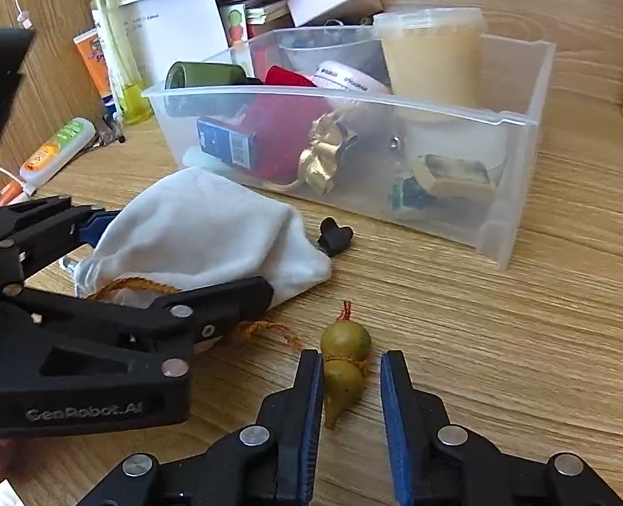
I want the one farther from the camera, the surface at <160, 382> or the surface at <200, 19>. Return JSON. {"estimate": "surface at <200, 19>"}
Give me the range from the camera to the surface at <622, 335>. (in inches) Return JSON. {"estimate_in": 5}
camera to the surface at <492, 13> distance pls
(in inches) Return JSON. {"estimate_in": 12}
So how far away from us is the surface at <167, 152> in this picture? (in inches) Return JSON. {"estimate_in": 13}
I need the actual distance from the surface at <200, 19> to the surface at <160, 382>, not the on-screen one. (in inches) Return JSON. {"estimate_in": 15}
What is the depth value of the surface at <476, 29>? (in inches) Return JSON. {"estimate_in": 6}
the depth at the surface at <84, 329>? (in inches) Return JSON. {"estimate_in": 4}
